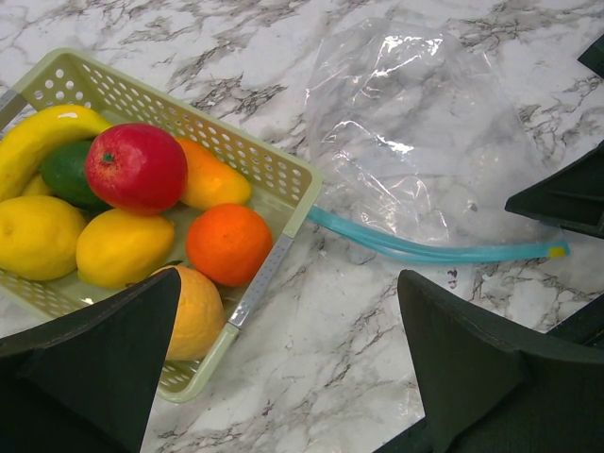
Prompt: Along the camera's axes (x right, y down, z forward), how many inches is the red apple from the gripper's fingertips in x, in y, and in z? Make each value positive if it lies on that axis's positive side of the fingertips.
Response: -4.8, -2.8, 5.0

